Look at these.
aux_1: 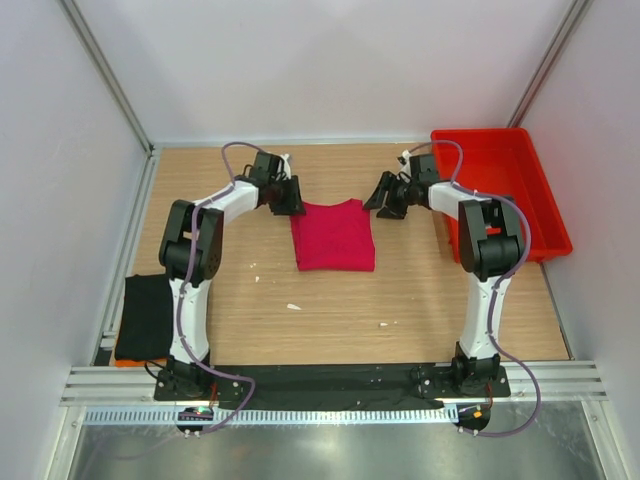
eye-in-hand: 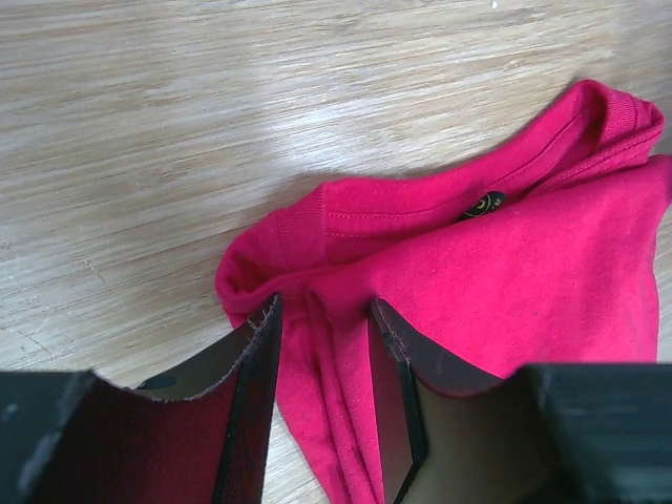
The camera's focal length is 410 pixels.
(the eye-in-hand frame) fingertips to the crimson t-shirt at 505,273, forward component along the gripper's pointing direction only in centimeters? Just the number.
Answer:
2.4
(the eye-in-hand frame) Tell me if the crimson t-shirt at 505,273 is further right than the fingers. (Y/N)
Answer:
Y
